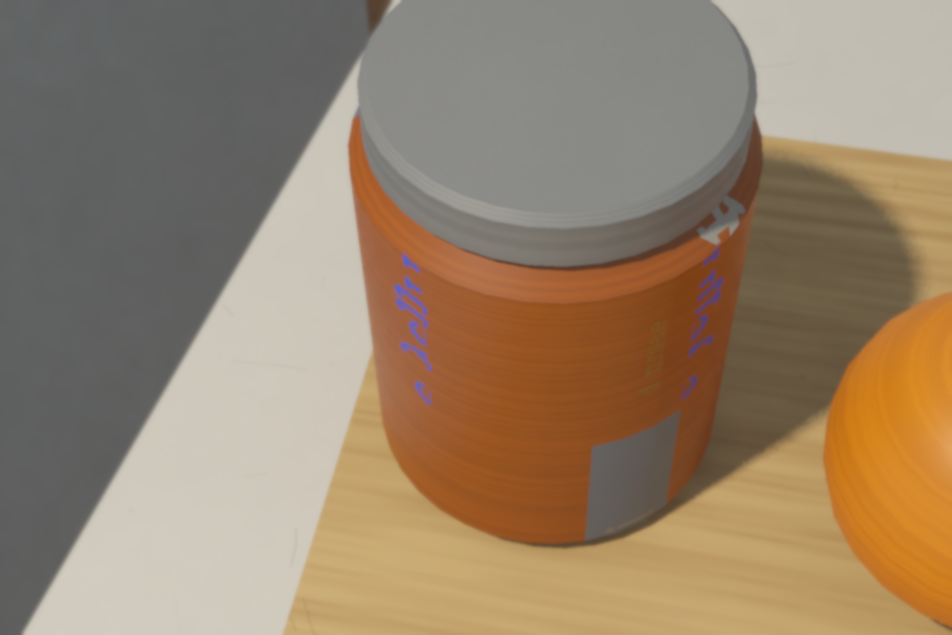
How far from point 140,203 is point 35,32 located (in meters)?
0.142

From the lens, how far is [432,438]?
0.341 meters

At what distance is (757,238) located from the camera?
0.426 m

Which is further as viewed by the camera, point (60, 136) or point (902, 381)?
point (60, 136)

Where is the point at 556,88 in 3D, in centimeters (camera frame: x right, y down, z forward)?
(1.6, -4.5, 29.2)

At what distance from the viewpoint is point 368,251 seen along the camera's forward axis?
0.312 m

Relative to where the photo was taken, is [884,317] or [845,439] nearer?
[845,439]

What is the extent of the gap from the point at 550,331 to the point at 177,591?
0.426 feet

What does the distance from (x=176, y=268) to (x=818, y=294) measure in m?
0.457

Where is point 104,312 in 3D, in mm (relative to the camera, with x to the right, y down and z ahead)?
(-183, -3, 725)

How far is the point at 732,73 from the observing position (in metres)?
0.293

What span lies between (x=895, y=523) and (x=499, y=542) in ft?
0.330

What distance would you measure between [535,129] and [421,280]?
0.124ft

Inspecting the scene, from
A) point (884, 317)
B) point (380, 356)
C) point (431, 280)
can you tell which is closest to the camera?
point (431, 280)

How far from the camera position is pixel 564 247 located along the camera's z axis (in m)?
0.277

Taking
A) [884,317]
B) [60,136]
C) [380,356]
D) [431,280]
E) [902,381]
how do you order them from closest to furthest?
[431,280] < [902,381] < [380,356] < [884,317] < [60,136]

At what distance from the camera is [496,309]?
289 mm

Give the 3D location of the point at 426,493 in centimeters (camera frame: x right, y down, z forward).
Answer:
(-1.2, 4.4, 36.7)

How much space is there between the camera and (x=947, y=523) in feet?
1.001

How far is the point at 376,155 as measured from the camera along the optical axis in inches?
11.36

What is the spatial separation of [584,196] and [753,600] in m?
0.131

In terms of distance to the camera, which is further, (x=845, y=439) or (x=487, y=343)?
(x=845, y=439)

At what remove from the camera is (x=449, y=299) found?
29.3cm
